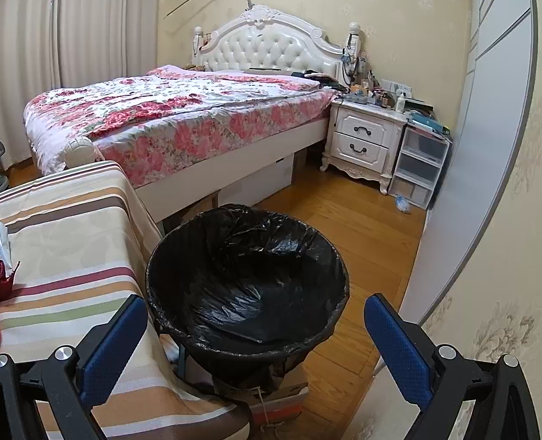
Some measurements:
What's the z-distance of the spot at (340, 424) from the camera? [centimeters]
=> 59.3 centimeters
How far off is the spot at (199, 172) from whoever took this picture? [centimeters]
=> 100.8 centimeters
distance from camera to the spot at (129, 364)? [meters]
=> 0.155 meters
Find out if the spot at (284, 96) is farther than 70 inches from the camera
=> nope
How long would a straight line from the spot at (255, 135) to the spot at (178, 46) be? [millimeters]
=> 2650 millimeters
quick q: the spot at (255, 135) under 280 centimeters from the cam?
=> yep
